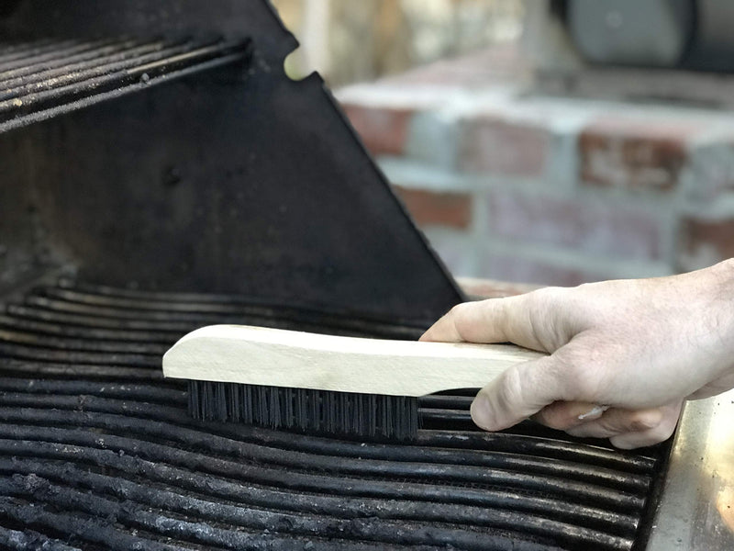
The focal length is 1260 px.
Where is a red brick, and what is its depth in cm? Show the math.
Position in the image: (576, 224)
Edge pixels: (490, 211), (661, 239)
Apparent size = √((661 − 490)² + (239 − 211)²) = 173 px
True size ≈ 18.6 cm
Distance from the camera = focal length × true size ÷ apparent size = 1260 × 18.6 ÷ 173 = 135.5 cm
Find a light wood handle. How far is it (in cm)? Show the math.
Position in the image: (337, 361)
Edge pixels: (166, 355), (540, 355)
Apparent size = 540 − 166 = 374 px
True size ≈ 20.9 cm
Distance from the camera = focal length × true size ÷ apparent size = 1260 × 20.9 ÷ 374 = 70.4 cm
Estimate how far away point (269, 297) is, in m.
0.930
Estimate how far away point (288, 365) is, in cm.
70.8
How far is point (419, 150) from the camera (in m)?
1.436
